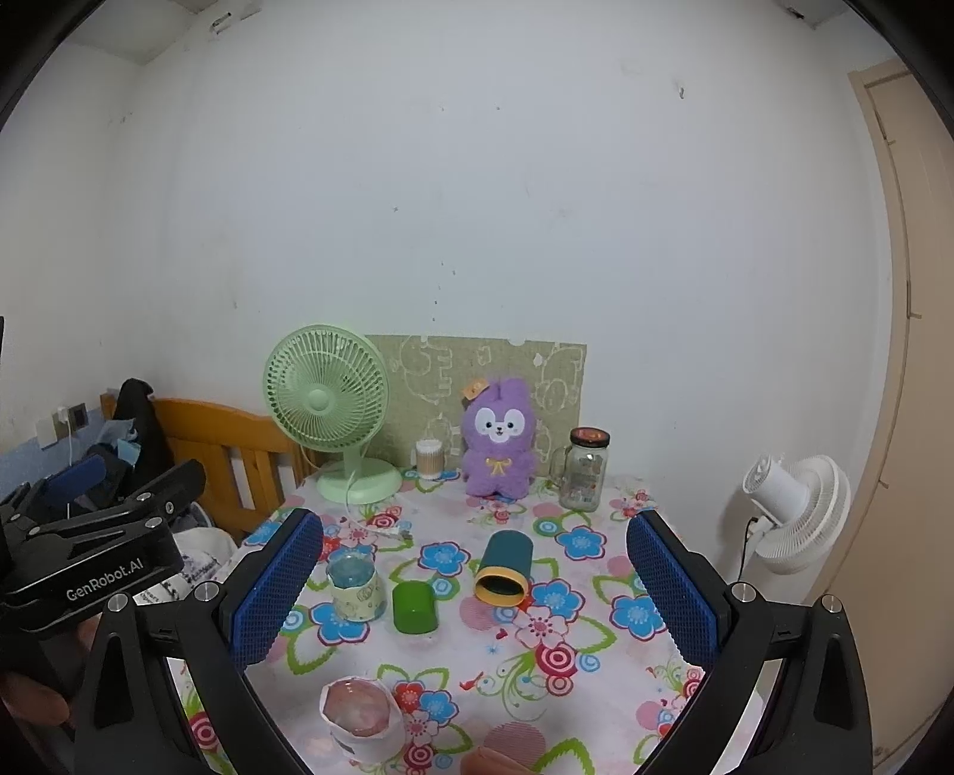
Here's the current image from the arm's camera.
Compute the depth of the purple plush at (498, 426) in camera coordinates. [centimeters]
I'd estimate 67 cm.

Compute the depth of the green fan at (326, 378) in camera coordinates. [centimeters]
I'd estimate 53 cm.

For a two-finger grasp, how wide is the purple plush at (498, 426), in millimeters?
Something like 128 mm.

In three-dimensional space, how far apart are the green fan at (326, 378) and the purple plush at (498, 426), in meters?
Roughly 0.31 m in a straight line.

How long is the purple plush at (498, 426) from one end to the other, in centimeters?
21 cm end to end.

